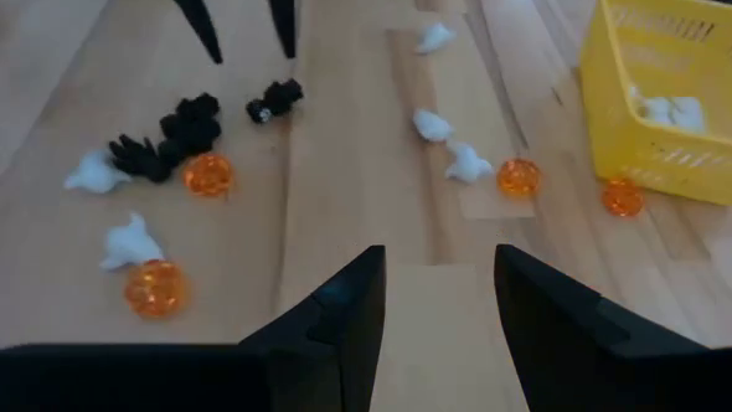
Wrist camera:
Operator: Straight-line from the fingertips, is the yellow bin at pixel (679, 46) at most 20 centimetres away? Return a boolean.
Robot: false
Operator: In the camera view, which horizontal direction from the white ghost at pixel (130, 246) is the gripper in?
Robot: right
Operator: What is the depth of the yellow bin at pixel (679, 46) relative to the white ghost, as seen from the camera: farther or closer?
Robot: farther
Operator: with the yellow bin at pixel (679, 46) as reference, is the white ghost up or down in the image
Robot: down
